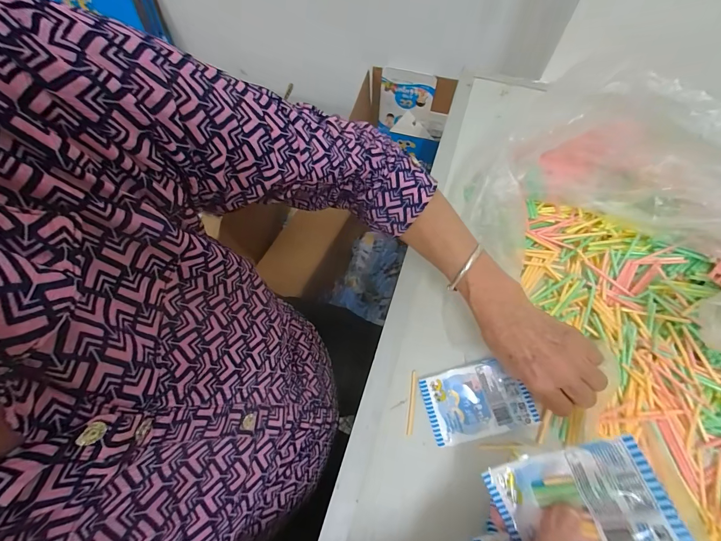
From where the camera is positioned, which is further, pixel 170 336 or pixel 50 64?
pixel 170 336

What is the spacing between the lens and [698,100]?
312 millimetres

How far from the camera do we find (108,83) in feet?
0.493

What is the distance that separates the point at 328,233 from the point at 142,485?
0.728m

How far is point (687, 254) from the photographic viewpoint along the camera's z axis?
38.4 centimetres

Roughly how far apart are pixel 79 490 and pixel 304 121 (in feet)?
0.860

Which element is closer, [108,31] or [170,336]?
[108,31]

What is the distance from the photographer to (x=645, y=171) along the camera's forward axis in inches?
14.97

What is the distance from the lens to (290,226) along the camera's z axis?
2.941ft

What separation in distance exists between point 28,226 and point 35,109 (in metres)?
0.049

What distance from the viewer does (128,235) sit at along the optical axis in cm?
17.5

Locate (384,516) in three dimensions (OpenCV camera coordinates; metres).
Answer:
(0.022, 0.225, 0.304)

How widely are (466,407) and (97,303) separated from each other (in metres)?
0.329

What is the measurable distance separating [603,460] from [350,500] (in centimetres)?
21.4

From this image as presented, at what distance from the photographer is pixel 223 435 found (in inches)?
10.14

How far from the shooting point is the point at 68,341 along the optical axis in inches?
5.82

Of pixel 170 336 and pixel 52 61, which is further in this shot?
pixel 170 336

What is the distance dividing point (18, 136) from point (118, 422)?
0.135m

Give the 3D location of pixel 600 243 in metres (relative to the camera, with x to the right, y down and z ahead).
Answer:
(0.302, -0.034, 0.417)

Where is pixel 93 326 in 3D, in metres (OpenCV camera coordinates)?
(-0.128, 0.027, 0.159)

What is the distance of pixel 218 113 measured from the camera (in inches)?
7.98

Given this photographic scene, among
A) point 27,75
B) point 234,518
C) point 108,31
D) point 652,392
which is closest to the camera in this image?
point 27,75

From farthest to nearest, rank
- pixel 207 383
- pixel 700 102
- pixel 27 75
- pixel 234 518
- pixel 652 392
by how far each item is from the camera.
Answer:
pixel 652 392, pixel 700 102, pixel 234 518, pixel 207 383, pixel 27 75
